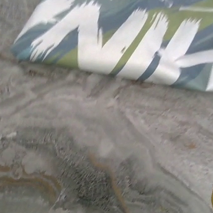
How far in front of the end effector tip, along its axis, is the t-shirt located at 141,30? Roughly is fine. 6 in
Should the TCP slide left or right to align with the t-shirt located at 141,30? right
